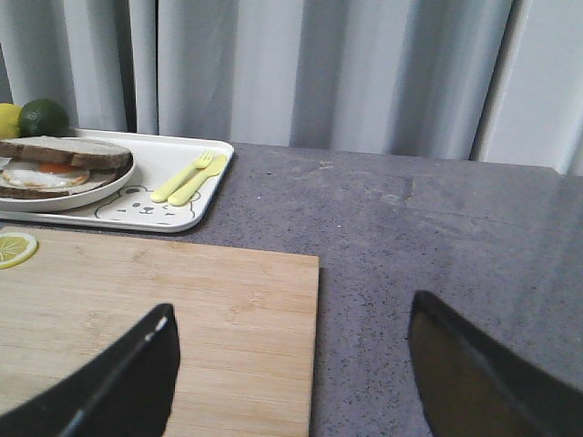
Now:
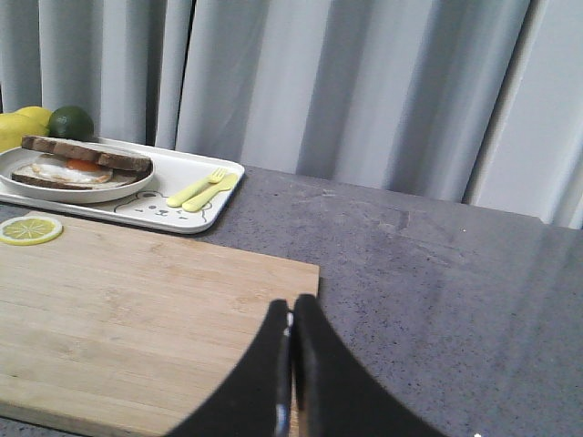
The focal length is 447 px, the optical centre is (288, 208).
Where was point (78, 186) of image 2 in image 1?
[53, 191]
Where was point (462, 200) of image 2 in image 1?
[469, 157]
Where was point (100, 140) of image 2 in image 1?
[77, 132]
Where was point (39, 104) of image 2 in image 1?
[9, 99]
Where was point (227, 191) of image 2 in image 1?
[216, 176]
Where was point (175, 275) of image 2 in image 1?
[161, 287]
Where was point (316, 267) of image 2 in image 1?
[315, 258]
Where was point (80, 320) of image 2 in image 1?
[58, 356]
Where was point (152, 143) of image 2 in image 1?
[134, 127]
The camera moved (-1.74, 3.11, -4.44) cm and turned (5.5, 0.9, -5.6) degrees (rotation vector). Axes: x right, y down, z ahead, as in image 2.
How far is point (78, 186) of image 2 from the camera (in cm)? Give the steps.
Same point in image 1: (53, 191)
Lens distortion: small
With the camera's turn undone = (53, 191) rotated by (-5.5, -0.9, 5.6) degrees = (45, 211)
Shift in x = 45 − 78 = -33 px
Pixels from centre = 45 − 288 = -243 px
Depth = (focal length × move right − pixels from centre × move ahead) / shift = (447 × (-1.74) − (-243) × (-4.44)) / (-33) = (-777.78 − 1078.92) / (-33) = -1856.7 / (-33) = 56.3 cm
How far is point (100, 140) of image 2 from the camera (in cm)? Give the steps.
Same point in image 1: (77, 132)
Lens distortion: small
With the camera's turn undone = (77, 132) rotated by (-5.5, -0.9, 5.6) degrees = (78, 155)
Shift in x = 78 − 100 = -22 px
Pixels from centre = 78 − 288 = -210 px
Depth = (focal length × move right − pixels from centre × move ahead) / shift = (447 × (-1.74) − (-210) × (-4.44)) / (-22) = (-777.78 − 932.4) / (-22) = -1710.18 / (-22) = 77.7 cm
